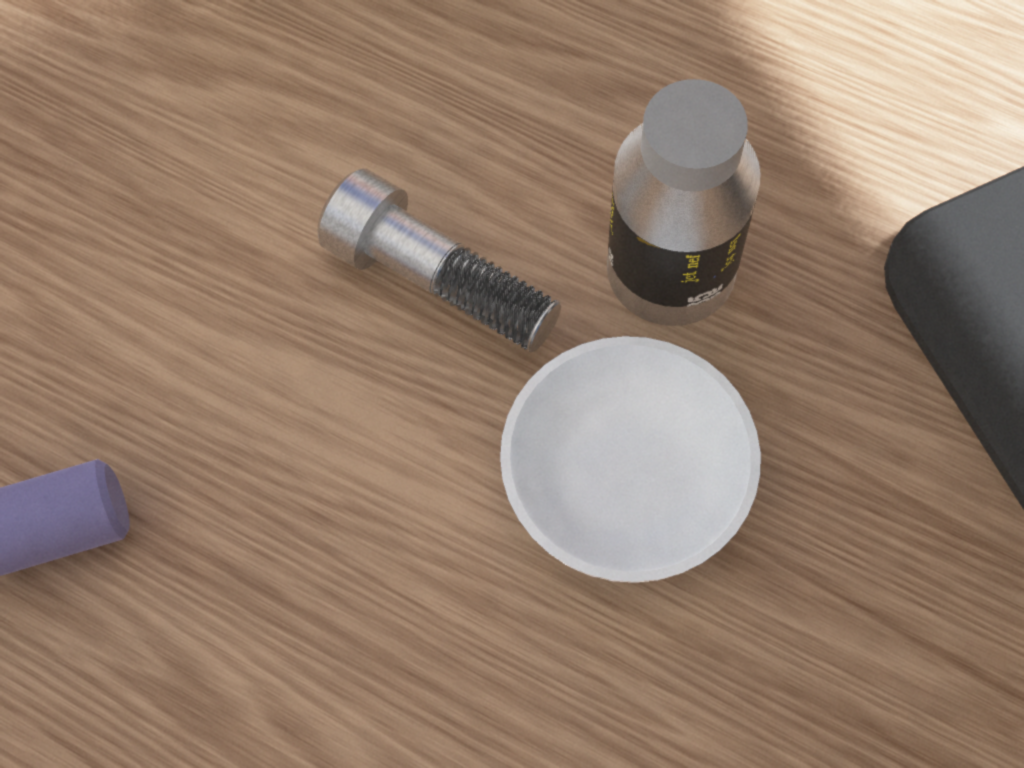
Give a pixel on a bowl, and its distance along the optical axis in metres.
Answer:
(630, 459), 0.481 metres

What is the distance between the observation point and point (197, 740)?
45.4 cm

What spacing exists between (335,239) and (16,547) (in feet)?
0.462

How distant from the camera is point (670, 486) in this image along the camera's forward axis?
18.78 inches

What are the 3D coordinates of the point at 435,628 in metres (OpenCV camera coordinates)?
(-0.024, 0.077, 0.465)

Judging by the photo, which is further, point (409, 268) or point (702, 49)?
point (702, 49)

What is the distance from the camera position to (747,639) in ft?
1.514

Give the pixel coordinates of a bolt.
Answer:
(430,258)

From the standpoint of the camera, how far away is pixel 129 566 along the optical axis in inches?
18.71

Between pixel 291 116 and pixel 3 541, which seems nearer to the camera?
pixel 3 541

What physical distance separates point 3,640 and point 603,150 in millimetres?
261

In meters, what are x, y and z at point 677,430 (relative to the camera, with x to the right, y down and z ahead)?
(0.054, 0.015, 0.484)

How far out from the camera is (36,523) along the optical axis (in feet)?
1.485

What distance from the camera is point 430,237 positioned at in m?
0.490

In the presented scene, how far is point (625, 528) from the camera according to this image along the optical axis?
1.548ft

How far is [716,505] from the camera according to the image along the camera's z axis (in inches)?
18.48

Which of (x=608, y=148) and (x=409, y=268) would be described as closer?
(x=409, y=268)

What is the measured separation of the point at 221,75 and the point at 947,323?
0.273 meters

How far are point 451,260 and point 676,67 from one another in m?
0.123
